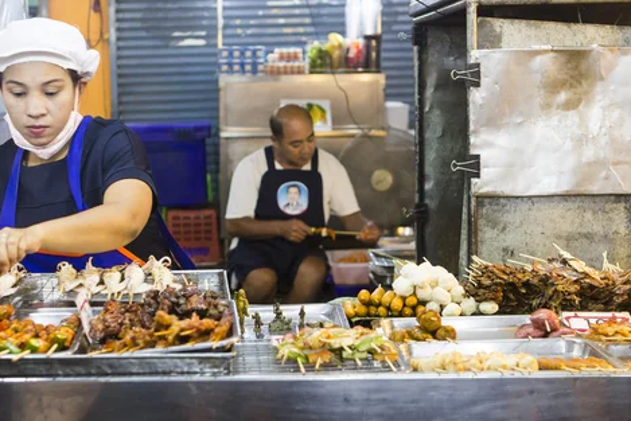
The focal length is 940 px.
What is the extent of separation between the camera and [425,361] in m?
3.01

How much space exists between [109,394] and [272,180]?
4.48 metres

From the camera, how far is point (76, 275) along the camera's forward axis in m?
3.74

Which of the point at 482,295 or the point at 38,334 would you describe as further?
the point at 482,295

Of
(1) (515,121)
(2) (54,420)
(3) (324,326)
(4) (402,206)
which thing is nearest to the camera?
(2) (54,420)

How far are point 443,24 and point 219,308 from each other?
10.0 ft

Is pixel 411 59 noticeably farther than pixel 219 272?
Yes

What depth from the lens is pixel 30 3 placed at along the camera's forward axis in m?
9.74

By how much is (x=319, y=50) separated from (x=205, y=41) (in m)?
1.48

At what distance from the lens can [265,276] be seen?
6.87m

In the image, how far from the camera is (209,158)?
1009cm

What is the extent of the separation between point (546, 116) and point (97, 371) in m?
2.63

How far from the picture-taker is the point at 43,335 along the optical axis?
9.72 ft

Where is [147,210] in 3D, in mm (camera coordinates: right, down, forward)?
(-704, 0, 3920)

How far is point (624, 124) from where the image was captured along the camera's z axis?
451 cm

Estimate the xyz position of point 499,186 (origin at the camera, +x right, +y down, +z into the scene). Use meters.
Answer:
(0.88, -0.12, 4.54)

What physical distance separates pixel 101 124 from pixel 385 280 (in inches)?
100

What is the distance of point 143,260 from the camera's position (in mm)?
4287

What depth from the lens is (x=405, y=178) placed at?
8.86 m

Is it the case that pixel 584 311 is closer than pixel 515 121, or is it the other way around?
pixel 584 311

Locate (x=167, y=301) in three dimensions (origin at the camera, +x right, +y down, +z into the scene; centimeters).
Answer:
(-50, 31, 317)

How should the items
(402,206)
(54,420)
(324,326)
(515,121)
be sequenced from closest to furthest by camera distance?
(54,420) < (324,326) < (515,121) < (402,206)

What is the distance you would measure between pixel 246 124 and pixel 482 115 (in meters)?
4.65
